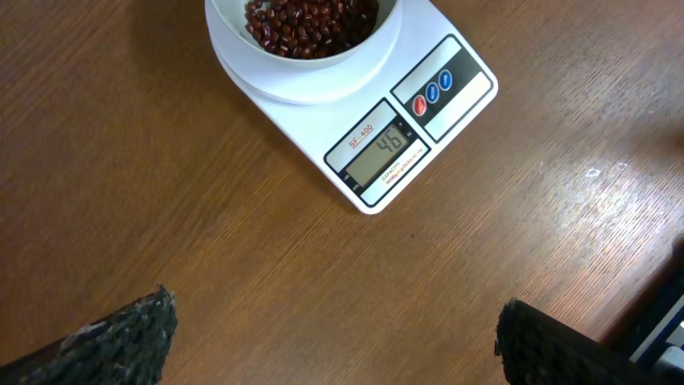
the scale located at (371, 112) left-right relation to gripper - right
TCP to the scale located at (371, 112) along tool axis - 199 mm
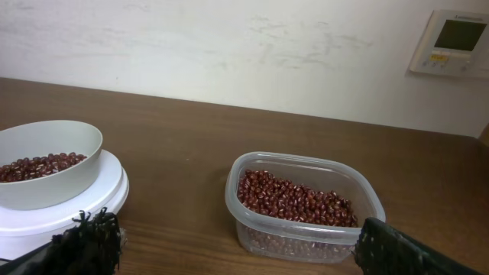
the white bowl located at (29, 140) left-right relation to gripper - left
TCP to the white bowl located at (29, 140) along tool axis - 196 mm
